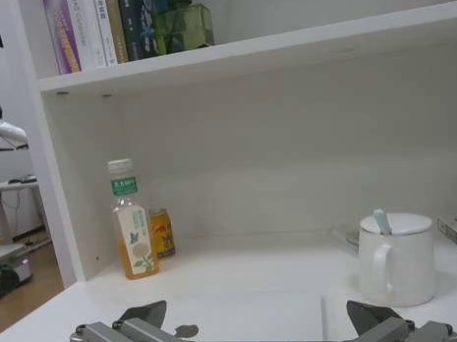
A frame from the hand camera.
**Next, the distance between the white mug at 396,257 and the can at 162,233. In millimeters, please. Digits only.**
437

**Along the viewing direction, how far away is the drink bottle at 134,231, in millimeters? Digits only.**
646

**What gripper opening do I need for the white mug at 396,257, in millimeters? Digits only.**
89

